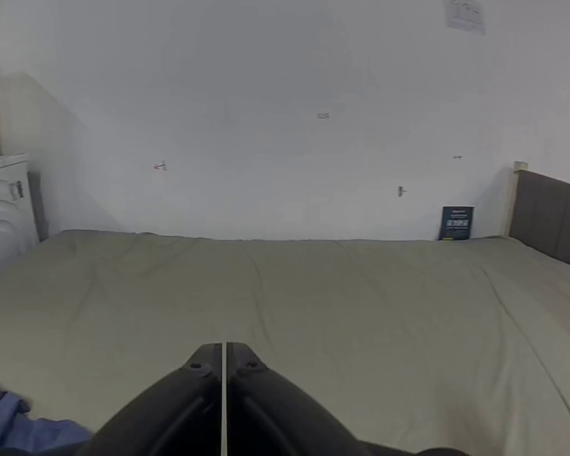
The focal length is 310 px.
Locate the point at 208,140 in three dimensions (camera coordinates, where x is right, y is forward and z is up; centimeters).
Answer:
(-28.8, 114.4, 33.7)

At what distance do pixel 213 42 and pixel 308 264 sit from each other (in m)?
0.88

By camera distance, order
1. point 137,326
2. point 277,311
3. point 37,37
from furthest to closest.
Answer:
point 37,37, point 277,311, point 137,326

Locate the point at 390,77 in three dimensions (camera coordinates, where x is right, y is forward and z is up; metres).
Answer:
(0.440, 1.116, 0.577)

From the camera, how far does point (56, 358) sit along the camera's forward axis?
45.8cm

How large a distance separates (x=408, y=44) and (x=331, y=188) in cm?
68.2

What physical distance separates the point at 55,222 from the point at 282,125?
112.8cm

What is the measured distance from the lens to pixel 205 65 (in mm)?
1051

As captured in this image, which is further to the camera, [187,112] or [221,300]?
[187,112]

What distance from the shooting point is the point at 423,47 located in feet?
3.55

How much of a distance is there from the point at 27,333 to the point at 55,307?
11.8 cm

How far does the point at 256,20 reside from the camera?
101.1cm

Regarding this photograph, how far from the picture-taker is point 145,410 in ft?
0.21

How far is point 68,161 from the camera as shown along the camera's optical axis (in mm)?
1117

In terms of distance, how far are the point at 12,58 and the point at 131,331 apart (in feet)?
4.67

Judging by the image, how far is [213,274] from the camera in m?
0.87

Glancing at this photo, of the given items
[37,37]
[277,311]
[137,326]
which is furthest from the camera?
[37,37]

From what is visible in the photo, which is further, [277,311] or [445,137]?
[445,137]

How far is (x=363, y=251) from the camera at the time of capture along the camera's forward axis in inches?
43.03

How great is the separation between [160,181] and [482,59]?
150.9 centimetres

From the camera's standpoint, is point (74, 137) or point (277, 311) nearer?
point (277, 311)

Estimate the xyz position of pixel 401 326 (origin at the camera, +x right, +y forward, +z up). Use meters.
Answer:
(0.272, 0.675, -0.223)

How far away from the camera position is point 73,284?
71.4cm
